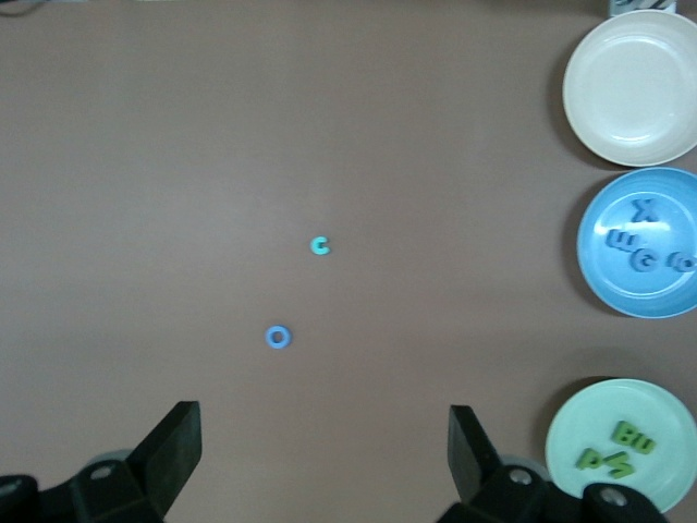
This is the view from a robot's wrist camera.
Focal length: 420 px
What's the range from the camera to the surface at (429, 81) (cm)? About 57.7cm from the camera.
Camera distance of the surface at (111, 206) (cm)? Roughly 61.1cm from the viewpoint.
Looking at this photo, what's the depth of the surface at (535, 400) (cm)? Roughly 58.9cm from the viewpoint.
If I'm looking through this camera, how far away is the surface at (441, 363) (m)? 0.594m or so.
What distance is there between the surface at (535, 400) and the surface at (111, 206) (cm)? Estimated: 66.7cm.
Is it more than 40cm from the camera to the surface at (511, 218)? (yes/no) Yes
